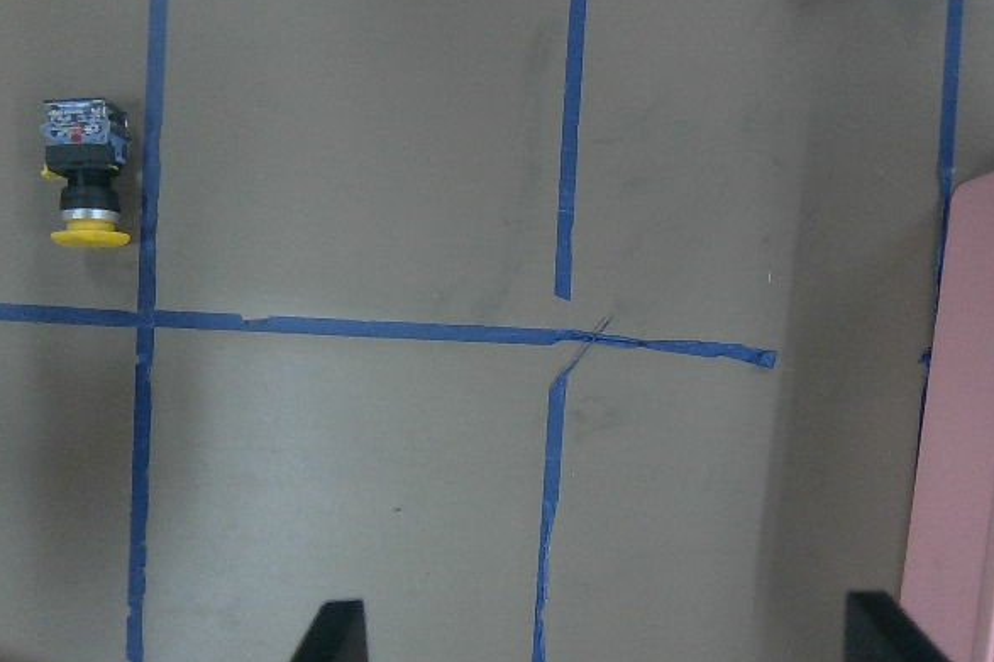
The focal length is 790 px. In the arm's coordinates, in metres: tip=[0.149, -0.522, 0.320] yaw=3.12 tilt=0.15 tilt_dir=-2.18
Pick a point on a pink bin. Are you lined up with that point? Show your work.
Pink bin: pixel (991, 573)
Where the gripper would land: (522, 429)
Offset right in the picture ≈ 0.241 m
Offset up in the picture ≈ -0.074 m
Picture right, in the arm's axes = (cos(yaw), sin(yaw)) = (cos(3.12), sin(3.12)) = (-1.000, 0.022)
Picture up, in the arm's axes = (-sin(yaw), cos(yaw)) = (-0.022, -1.000)
Move = offset right × picture right + offset up × picture up = 0.241 × (-1.000, 0.022) + (-0.074) × (-0.022, -1.000) = (-0.239, 0.079) m
Goal = tip + move = (0.149, -0.522) + (-0.239, 0.079) = (-0.090, -0.443) m
Length of the move = √((-0.239)² + 0.079²) = 0.252 m
Lined up (within 0.02 m)? 0.252 ≥ 0.02, so no
